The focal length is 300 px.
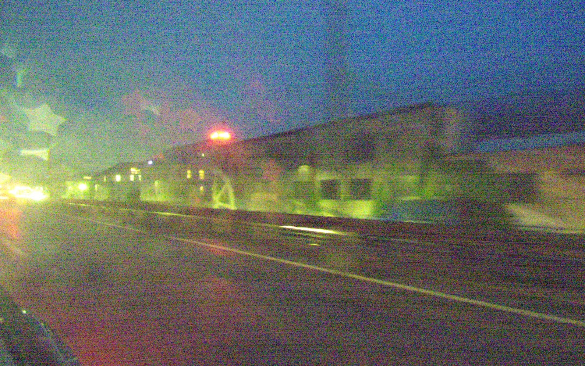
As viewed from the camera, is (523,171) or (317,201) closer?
(523,171)

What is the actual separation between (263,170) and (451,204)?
29.7m

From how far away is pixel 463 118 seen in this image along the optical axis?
3378cm

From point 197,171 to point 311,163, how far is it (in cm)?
4429

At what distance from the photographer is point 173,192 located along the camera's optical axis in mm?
71825

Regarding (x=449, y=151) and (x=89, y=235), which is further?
(x=449, y=151)

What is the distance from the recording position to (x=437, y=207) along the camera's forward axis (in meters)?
27.5

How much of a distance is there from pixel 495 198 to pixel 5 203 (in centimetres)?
3984

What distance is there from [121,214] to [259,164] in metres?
34.2

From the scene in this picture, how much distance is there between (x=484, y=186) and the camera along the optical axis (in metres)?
27.7

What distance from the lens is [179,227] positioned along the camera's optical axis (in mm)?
11646

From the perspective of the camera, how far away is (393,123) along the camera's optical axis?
33.6 meters

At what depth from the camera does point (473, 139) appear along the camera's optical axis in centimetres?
3633

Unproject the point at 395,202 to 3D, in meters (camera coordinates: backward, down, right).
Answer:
(-30.38, 1.97, 10.71)

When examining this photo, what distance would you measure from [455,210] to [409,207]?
403cm

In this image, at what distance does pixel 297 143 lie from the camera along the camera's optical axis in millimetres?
43963

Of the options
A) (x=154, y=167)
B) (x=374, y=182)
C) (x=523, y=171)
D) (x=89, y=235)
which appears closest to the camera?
(x=89, y=235)

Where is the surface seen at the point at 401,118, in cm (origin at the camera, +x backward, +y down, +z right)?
(-3290, -665, 1224)

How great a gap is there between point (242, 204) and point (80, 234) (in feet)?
145

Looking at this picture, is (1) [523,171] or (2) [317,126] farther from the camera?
(2) [317,126]

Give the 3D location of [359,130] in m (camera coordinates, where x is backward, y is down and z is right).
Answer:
(-36.64, -5.95, 8.69)

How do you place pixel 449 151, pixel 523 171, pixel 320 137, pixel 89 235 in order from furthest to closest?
pixel 320 137 > pixel 449 151 > pixel 523 171 > pixel 89 235

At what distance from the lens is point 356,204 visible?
37258 millimetres
